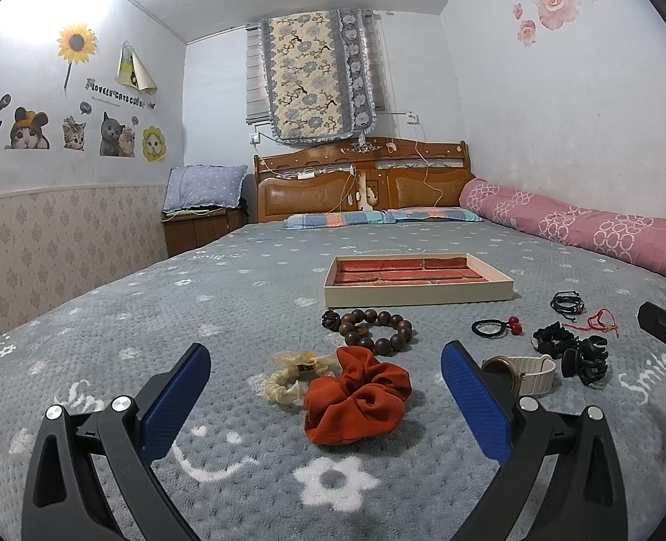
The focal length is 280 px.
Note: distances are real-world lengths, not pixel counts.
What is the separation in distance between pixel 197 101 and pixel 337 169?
1.527 meters

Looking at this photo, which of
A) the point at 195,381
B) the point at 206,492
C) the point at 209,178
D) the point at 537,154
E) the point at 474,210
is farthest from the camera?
the point at 209,178

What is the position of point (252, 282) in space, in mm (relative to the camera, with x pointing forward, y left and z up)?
(623, 184, -27)

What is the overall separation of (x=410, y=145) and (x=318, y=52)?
1.149 meters

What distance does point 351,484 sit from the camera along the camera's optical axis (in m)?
0.139

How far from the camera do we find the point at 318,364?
0.873 feet

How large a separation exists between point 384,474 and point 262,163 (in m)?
2.354

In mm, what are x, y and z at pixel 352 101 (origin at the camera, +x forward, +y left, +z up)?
(1959, -166, 1353)

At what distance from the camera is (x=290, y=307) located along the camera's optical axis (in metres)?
0.464

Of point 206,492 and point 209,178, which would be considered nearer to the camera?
point 206,492

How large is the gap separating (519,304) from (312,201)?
182.8 cm

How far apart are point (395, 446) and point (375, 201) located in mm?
2037

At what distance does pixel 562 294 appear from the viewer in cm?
40.0

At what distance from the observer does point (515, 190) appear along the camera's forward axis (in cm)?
144.0

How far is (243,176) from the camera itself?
2099 millimetres

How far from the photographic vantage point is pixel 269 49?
1865 millimetres

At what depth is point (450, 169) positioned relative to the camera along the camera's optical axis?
6.756ft

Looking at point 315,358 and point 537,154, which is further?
point 537,154

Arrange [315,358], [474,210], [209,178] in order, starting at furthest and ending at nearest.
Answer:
[209,178] > [474,210] > [315,358]

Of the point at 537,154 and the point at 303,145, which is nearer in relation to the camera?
the point at 537,154

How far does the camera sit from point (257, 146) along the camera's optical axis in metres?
2.176

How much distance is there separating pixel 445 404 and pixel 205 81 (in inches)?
115.85

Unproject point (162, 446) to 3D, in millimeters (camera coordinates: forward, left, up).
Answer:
(62, 52, -55)
